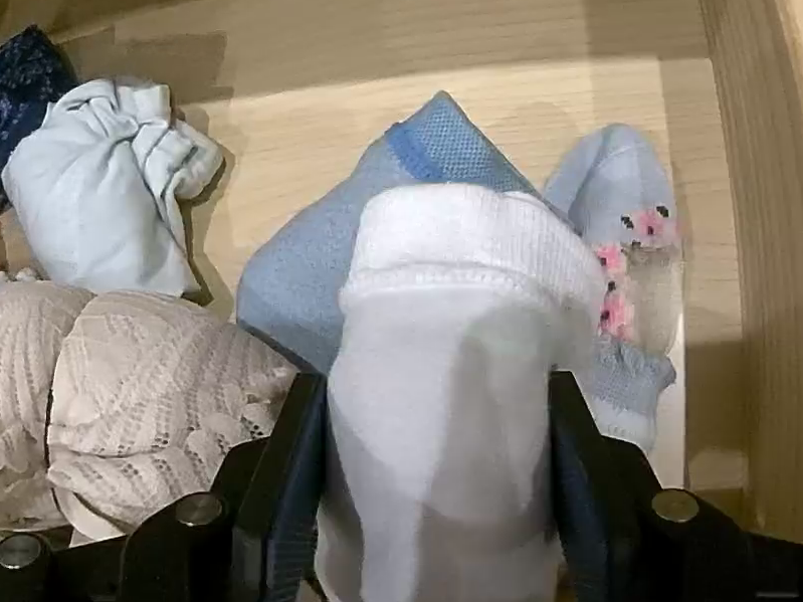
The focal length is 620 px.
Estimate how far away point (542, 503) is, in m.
0.099
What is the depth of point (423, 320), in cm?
11.1
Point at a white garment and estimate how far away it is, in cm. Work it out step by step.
Pixel: (467, 292)
Edges: (329, 409), (548, 443)
Apparent size = √((548 − 329)² + (443 − 409)²) = 222 px
True size ≈ 3.9 cm
Distance = focal length × true size / apparent size = 620 × 3.9 / 222 = 10.9 cm
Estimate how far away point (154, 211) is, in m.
0.201
